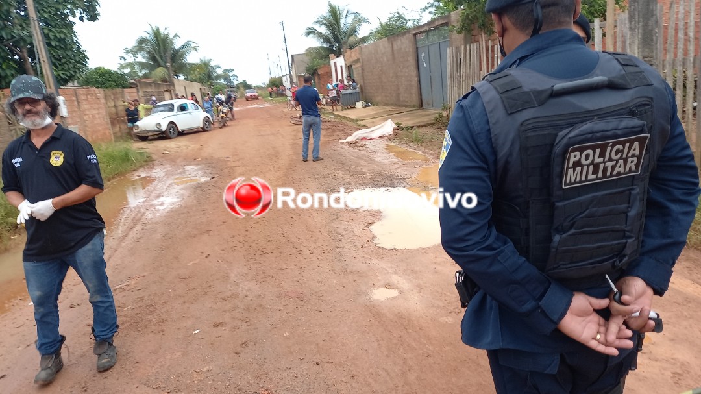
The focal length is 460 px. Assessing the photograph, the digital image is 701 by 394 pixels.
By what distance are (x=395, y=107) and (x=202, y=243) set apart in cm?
1421

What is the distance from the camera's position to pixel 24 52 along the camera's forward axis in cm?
1133

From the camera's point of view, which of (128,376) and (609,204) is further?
(128,376)

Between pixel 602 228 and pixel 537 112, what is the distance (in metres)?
0.39

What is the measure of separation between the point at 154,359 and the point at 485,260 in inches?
110

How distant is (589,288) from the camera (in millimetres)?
1400

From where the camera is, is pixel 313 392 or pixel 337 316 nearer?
pixel 313 392

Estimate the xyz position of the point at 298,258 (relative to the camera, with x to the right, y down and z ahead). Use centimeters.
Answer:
(-53, 64, 470)

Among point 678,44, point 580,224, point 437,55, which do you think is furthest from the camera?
point 437,55

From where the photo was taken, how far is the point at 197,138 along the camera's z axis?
1586 cm

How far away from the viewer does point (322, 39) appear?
119 ft

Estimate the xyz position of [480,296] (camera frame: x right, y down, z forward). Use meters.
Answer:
(0.43, 0.33, 1.51)

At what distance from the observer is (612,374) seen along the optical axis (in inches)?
58.6

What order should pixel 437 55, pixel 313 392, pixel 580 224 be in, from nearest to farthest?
pixel 580 224 < pixel 313 392 < pixel 437 55

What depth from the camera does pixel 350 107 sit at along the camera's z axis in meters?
22.4

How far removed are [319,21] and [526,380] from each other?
3697cm

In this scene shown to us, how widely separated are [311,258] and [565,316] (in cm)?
352

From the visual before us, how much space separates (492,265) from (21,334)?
423 centimetres

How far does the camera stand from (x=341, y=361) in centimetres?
296

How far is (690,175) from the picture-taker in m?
1.46

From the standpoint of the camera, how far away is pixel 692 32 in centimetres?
472

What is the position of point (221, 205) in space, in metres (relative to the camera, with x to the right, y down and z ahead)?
(-1.97, 0.13, 6.94)

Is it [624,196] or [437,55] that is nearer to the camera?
[624,196]
